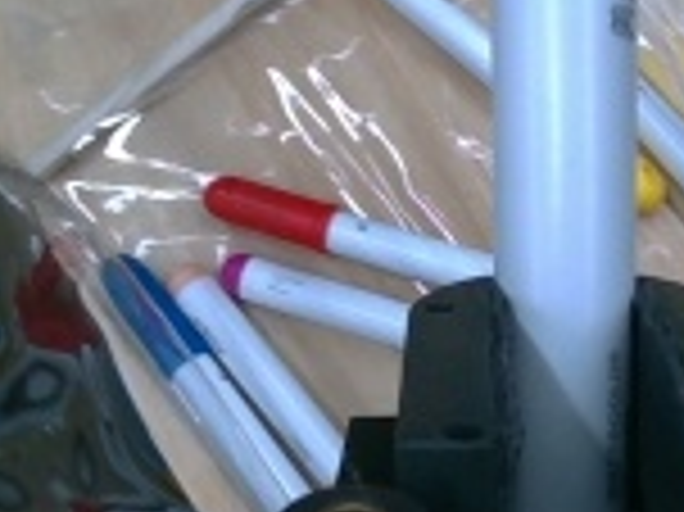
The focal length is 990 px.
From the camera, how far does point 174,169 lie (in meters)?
0.357

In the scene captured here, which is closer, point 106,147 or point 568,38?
point 568,38

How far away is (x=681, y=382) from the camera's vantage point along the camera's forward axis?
3.32 inches

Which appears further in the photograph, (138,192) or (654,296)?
(138,192)

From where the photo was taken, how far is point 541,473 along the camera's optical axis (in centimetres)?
10.6

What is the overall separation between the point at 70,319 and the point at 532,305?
0.902 feet

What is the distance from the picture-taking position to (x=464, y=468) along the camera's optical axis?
0.255 feet

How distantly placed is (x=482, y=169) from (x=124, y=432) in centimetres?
15.1

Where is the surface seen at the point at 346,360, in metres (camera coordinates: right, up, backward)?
(0.003, -0.035, -0.329)

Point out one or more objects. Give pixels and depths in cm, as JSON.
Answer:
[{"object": "marker", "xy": [563, 156], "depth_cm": 10.2}]

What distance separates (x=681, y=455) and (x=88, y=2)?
340mm

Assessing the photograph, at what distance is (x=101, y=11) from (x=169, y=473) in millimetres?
170

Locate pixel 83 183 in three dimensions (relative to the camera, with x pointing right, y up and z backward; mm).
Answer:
(-88, 25, -362)

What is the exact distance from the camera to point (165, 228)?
352 millimetres

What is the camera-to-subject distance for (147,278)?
1.105 ft

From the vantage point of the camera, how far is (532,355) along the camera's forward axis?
10.7cm

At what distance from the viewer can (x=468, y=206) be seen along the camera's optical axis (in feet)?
1.101
